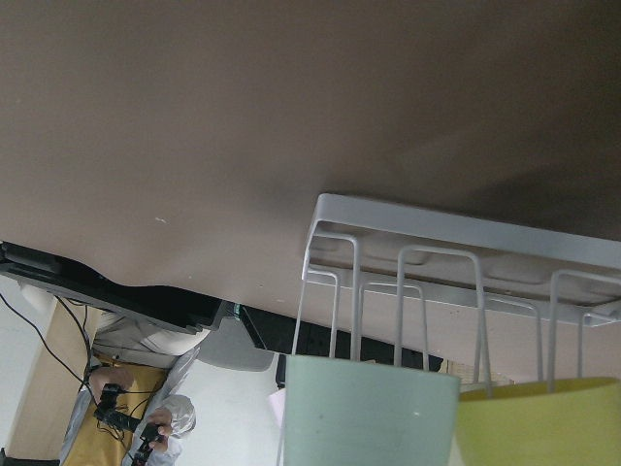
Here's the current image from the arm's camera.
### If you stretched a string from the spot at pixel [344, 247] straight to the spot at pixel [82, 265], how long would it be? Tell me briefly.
0.329 metres or so.

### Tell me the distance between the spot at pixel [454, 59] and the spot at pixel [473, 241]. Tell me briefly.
Roughly 0.111 metres.

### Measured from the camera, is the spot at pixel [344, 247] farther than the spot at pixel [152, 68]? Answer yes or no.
yes

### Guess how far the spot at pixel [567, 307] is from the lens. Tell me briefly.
0.342 metres or so.

